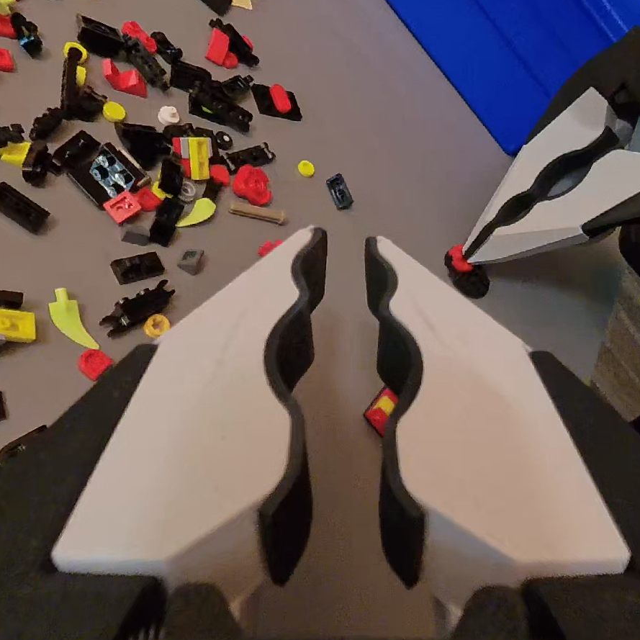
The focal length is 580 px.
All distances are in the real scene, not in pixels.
the spot at pixel (x=492, y=572) / the spot at pixel (x=96, y=271) distance ... 164 millimetres
the spot at pixel (x=439, y=7) depth estimate ... 385 millimetres
the spot at pixel (x=268, y=19) to the spot at pixel (x=492, y=572) depth separation ... 245 millimetres
lens-to-spot at pixel (x=96, y=271) distance ... 194 millimetres
depth to the spot at pixel (x=433, y=605) ... 215 millimetres
3D dist the spot at pixel (x=439, y=7) to the spot at pixel (x=433, y=605) ... 364 millimetres
